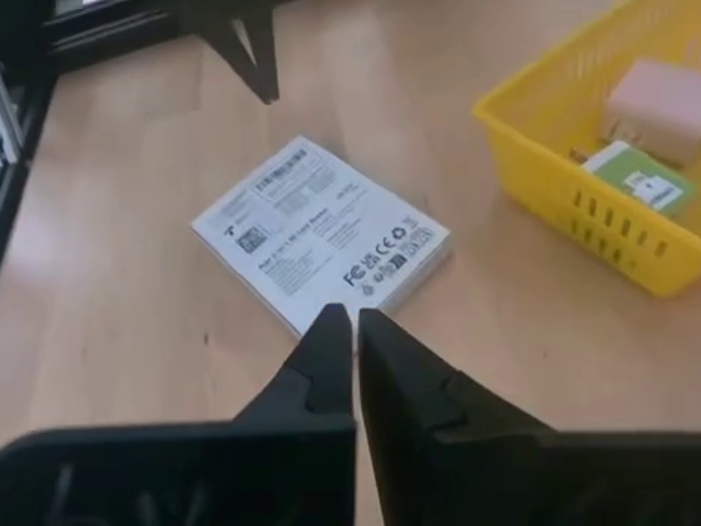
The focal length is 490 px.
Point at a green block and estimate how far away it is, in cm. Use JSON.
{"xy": [640, 172], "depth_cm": 19.6}
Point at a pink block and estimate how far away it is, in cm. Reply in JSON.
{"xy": [668, 102], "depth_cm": 22.1}
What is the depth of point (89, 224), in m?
0.311
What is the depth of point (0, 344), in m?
0.272
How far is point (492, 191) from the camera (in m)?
0.252
